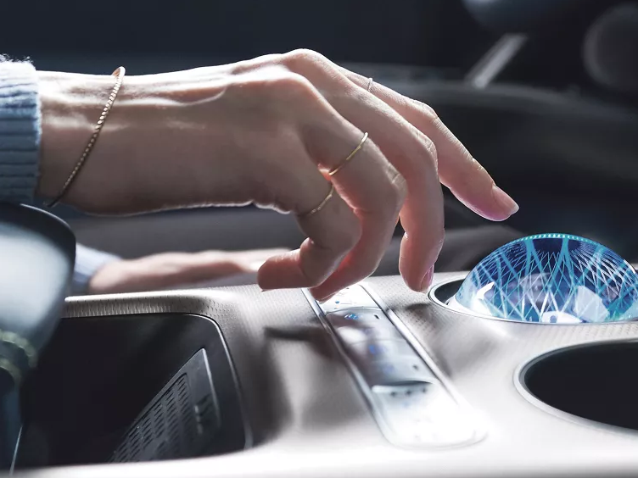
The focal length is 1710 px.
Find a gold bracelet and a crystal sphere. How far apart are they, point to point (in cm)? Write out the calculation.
Gold bracelet: at (92, 137), depth ≈ 61.8 cm
Crystal sphere: at (555, 283), depth ≈ 64.7 cm
Difference in the image plane ≈ 17.9 cm
Depth difference = 64.7 − 61.8 = 2.9 cm
Total distance = √(difference in the image plane² + depth difference²) = √(17.9² + 2.9²) = 18.1 cm
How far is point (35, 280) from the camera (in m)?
0.542
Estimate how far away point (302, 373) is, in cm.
58.3
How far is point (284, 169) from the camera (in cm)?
61.1
